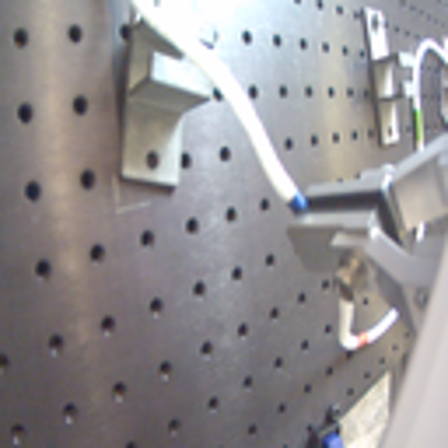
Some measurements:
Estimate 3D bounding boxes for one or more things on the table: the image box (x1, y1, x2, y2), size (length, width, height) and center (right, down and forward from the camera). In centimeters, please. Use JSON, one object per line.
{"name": "gray metal bracket", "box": [122, 21, 214, 186], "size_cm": [5.3, 2.8, 2.8], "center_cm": [-2.6, -4.0, 15.3]}

